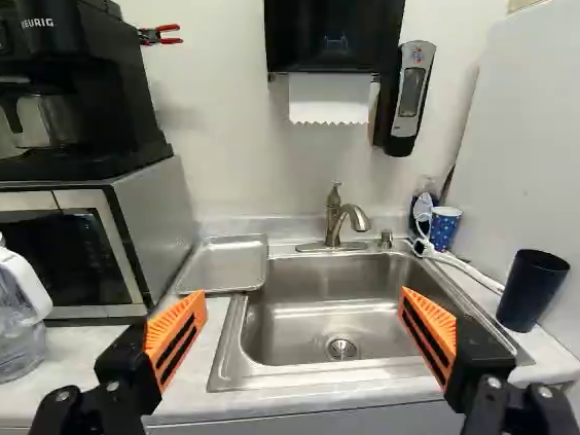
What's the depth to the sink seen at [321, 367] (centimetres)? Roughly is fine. 47 cm
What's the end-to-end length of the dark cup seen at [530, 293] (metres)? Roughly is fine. 0.18 m
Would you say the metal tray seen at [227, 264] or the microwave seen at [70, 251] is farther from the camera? The metal tray
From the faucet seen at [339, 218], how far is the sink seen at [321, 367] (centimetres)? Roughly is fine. 43 cm
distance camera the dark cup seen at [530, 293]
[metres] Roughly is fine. 0.49 m
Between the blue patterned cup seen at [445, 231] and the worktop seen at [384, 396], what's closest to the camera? The worktop
